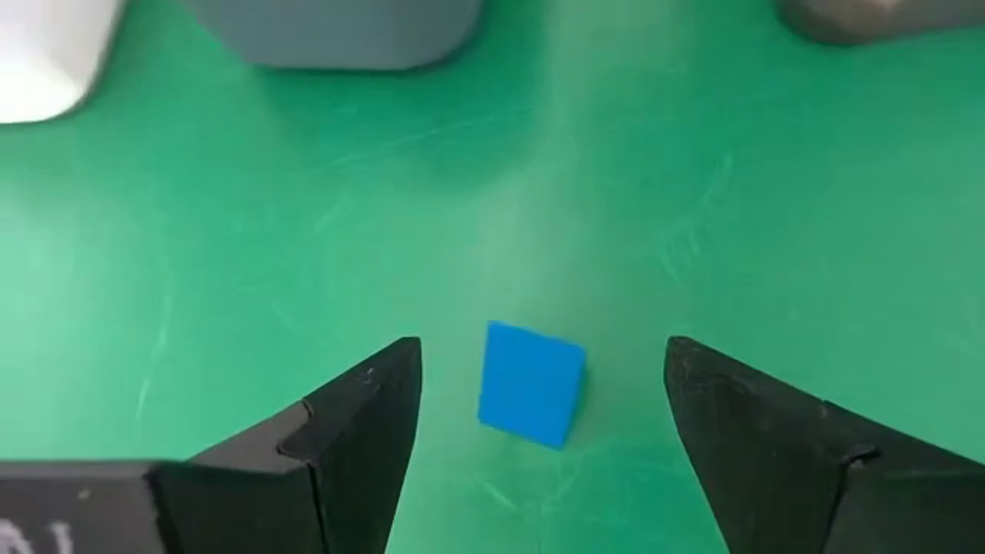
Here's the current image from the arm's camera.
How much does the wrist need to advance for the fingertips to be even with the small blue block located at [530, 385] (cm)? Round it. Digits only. 4
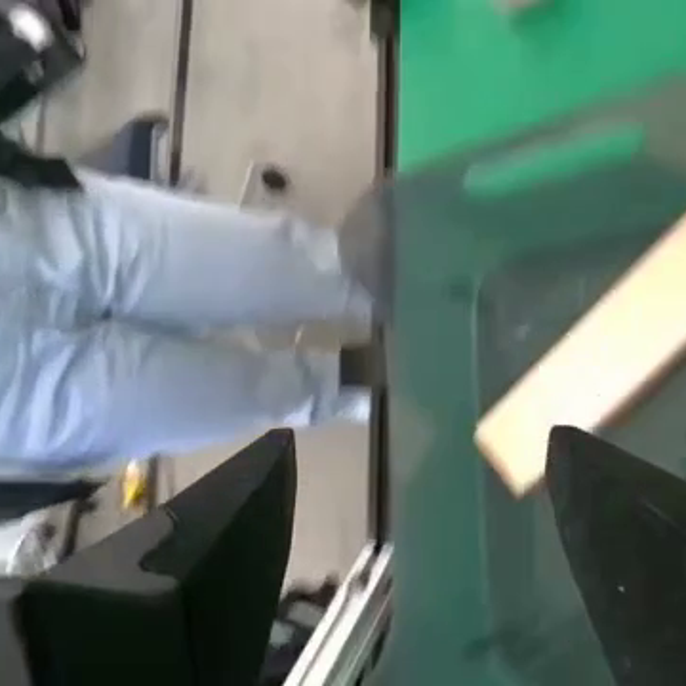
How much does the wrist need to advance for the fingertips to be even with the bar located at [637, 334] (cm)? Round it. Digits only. 10
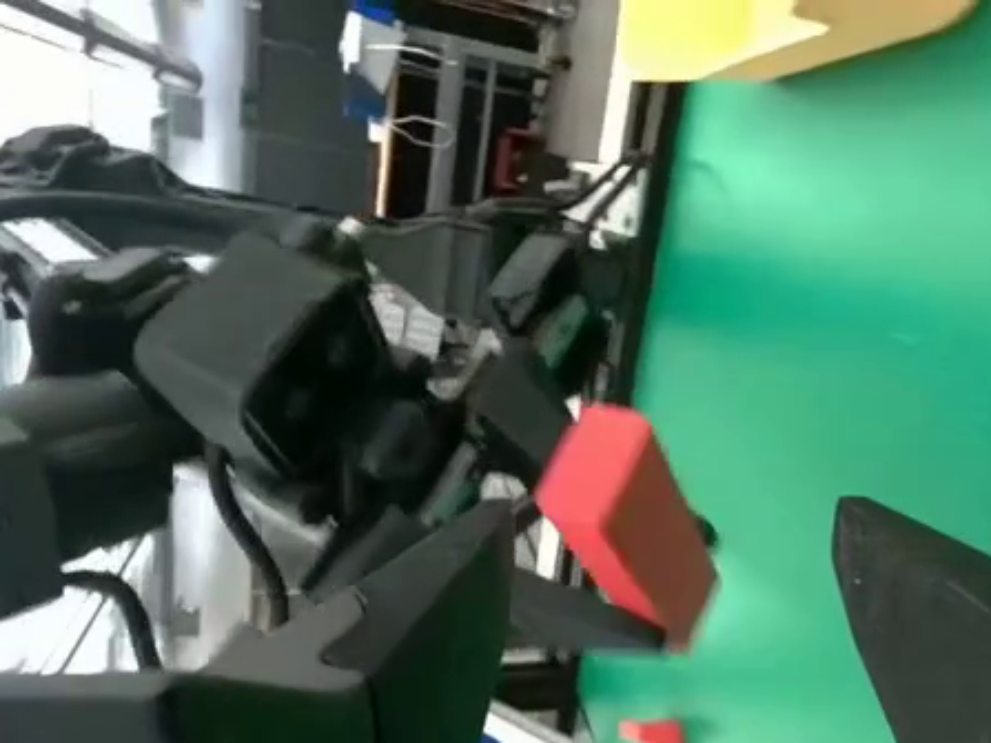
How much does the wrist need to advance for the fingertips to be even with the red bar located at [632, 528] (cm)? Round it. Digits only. 3
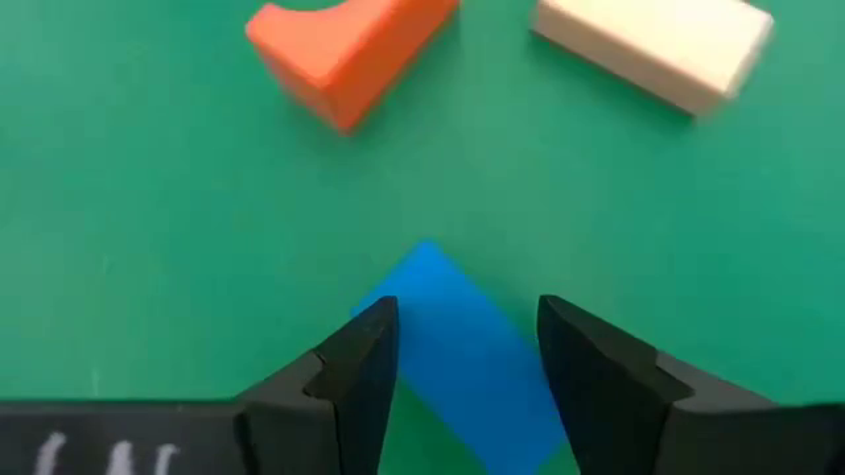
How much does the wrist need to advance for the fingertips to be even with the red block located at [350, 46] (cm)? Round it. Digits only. 3
